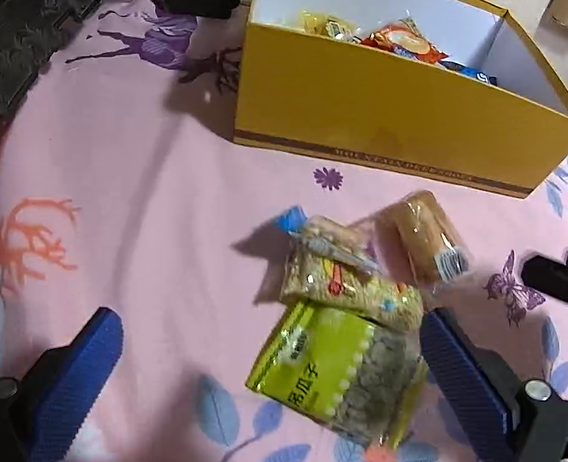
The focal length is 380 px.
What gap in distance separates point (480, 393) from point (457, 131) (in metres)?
0.264

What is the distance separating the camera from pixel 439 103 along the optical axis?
0.872 ft

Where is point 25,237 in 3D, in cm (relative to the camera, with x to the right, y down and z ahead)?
(-18.3, 0.8, 22.5)

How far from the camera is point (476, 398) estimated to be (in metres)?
0.079

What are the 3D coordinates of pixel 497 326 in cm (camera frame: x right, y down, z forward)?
(18.2, 8.4, 28.0)

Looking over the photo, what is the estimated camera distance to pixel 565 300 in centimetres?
14.7

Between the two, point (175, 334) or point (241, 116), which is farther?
point (241, 116)

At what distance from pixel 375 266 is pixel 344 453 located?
0.125 m

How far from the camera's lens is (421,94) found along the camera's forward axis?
0.261 m

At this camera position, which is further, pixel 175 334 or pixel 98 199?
pixel 98 199

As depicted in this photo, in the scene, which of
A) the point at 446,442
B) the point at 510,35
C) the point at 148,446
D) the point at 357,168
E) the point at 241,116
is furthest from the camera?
the point at 510,35

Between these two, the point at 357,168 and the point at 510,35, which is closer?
the point at 357,168

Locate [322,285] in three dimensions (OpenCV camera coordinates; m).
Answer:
(0.024, 0.034, 0.237)

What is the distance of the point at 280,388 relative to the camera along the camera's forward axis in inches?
8.76

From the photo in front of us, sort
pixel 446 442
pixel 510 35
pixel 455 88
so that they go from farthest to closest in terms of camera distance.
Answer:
pixel 510 35, pixel 455 88, pixel 446 442

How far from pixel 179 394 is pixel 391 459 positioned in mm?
146

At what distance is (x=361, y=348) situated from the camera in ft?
0.772

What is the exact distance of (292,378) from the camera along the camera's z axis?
0.224 meters

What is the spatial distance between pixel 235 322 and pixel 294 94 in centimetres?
17.2

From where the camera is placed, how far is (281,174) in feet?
1.045

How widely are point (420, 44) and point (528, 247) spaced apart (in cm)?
23.3

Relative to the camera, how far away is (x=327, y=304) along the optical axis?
0.247 meters

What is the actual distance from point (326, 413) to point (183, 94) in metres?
0.308
